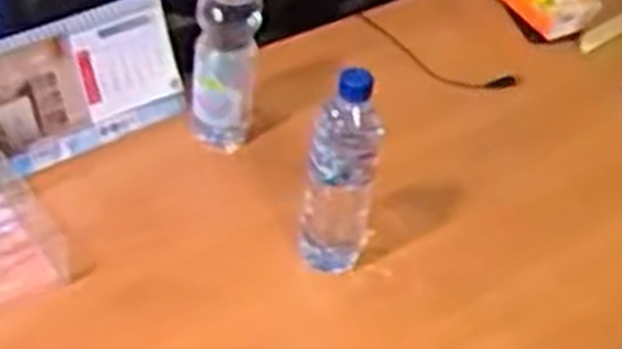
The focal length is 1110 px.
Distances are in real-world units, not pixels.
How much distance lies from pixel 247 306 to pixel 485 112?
51.8 cm

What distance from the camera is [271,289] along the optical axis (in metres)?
1.154

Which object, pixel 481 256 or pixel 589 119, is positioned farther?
pixel 589 119

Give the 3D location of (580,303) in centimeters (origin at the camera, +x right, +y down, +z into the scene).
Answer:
(28.9, 13.8, 119.1)

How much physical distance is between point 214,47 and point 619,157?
22.20 inches

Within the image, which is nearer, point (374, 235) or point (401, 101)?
point (374, 235)

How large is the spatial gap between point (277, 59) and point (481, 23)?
1.005 feet

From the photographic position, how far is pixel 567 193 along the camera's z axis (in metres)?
1.393

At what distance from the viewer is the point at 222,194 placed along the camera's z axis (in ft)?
4.173

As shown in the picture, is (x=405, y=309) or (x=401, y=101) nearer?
(x=405, y=309)

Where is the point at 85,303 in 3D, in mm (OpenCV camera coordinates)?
(-226, 129, 1105)

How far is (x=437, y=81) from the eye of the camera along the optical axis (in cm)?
150.9

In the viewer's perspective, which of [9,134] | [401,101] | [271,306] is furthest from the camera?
[401,101]

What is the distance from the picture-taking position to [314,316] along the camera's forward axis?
3.700ft

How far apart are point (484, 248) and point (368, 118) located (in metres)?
0.246

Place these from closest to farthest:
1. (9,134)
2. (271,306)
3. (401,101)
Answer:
(271,306), (9,134), (401,101)

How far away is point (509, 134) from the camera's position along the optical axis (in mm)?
1454

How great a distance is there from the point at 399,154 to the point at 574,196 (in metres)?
0.239

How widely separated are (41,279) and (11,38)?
0.289 m

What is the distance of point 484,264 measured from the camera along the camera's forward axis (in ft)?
4.032

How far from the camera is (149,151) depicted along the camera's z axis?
130.4 centimetres

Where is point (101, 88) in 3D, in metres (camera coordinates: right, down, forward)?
(-0.251, -0.104, 1.332)

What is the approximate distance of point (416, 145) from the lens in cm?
136.0
